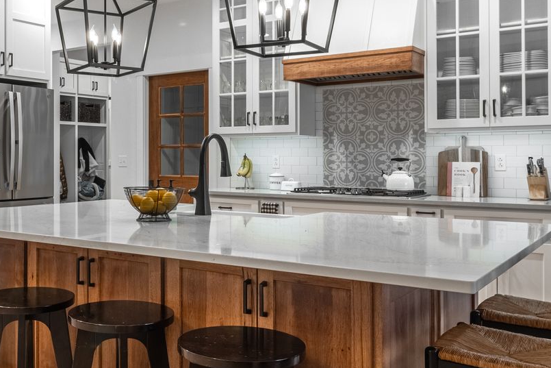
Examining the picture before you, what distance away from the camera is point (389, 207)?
4.75 metres

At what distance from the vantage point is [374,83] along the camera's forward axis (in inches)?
215

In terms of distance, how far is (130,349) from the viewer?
2.49 metres

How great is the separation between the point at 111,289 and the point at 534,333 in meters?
1.50

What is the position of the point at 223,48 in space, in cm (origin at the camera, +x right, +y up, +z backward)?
(-45, 114, -570)

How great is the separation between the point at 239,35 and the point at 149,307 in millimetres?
3763

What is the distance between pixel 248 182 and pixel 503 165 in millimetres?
1987

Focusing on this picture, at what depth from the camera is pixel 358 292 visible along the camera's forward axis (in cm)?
205

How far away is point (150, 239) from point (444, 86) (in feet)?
10.4

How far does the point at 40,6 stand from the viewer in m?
5.25

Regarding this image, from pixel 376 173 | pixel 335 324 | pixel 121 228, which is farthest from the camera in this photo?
pixel 376 173

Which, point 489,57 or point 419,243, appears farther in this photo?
point 489,57

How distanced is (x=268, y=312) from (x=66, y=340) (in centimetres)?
82

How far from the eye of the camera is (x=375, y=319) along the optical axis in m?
2.04

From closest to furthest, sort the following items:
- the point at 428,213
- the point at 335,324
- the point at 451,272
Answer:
the point at 451,272 < the point at 335,324 < the point at 428,213

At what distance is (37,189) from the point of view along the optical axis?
201 inches

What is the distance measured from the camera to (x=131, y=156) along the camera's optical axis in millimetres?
6729

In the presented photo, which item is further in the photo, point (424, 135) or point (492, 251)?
point (424, 135)

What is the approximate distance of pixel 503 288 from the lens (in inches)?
178

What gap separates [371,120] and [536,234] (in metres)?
2.93

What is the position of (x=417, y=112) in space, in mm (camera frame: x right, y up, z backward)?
(1029, 541, -5376)

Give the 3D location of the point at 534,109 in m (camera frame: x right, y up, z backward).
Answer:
(1.58, 0.47, -4.63)

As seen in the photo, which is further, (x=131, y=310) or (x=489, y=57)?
(x=489, y=57)
